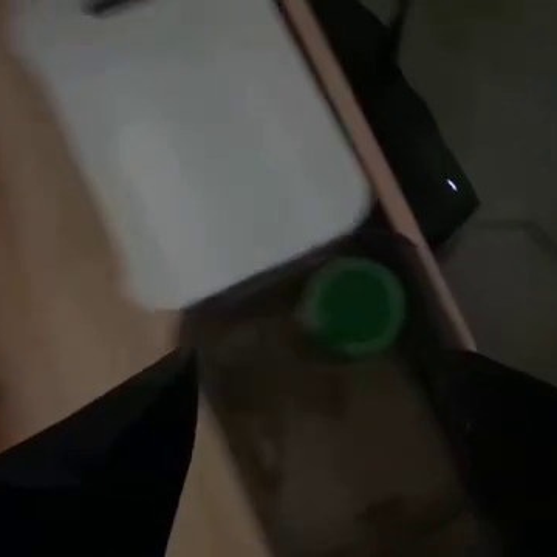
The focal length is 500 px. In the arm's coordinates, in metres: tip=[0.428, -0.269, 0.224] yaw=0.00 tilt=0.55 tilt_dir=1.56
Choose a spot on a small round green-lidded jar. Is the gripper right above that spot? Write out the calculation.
Small round green-lidded jar: at (351, 302)
Where the gripper would land: (295, 374)
Error right in the picture ≈ 0.022 m
Error up in the picture ≈ 0.031 m
Picture right, in the arm's axes = (cos(yaw), sin(yaw)) = (cos(0.00), sin(0.00)) = (1.000, 0.000)
Picture up, in the arm's axes = (-sin(yaw), cos(yaw)) = (0.000, 1.000)
Move = error right × picture right + error up × picture up = 0.022 × (1.000, 0.000) + 0.031 × (0.000, 1.000) = (0.022, 0.031) m
Goal = tip + move = (0.428, -0.269) + (0.022, 0.031) = (0.450, -0.238) m
Length of the move = √(0.022² + 0.031²) = 0.038 m
Lined up (within 0.02 m)? 0.038 ≥ 0.02, so no
